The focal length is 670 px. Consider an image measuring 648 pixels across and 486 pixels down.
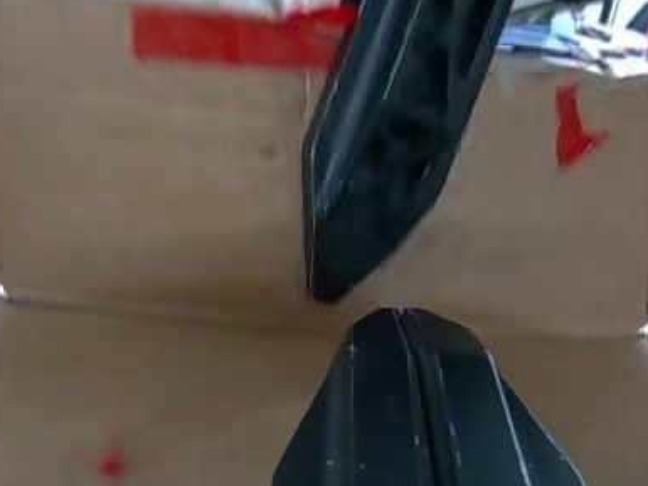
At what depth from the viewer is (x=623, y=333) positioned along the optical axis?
0.140 m

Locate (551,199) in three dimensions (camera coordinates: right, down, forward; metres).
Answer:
(0.045, -0.009, 0.130)

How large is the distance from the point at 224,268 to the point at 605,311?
0.260 ft

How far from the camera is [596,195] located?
133 millimetres

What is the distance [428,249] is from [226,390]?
0.047m

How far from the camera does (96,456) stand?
9.5 centimetres

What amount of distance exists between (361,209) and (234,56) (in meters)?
0.036

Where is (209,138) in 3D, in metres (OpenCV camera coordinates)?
(-0.021, -0.019, 0.122)

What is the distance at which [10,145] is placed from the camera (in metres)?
0.121

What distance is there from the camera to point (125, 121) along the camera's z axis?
0.122m

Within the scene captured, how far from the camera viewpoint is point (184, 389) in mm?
108

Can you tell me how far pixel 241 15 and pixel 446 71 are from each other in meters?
0.040

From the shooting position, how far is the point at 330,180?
0.122 metres

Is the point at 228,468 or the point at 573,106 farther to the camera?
the point at 573,106

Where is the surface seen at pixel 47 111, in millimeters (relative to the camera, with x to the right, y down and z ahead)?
(-49, -23, 121)

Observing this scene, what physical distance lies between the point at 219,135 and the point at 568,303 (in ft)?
0.250

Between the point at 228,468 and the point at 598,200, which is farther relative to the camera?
the point at 598,200

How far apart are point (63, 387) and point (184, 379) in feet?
0.063

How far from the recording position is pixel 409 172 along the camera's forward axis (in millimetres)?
124

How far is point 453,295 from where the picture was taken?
0.127 meters
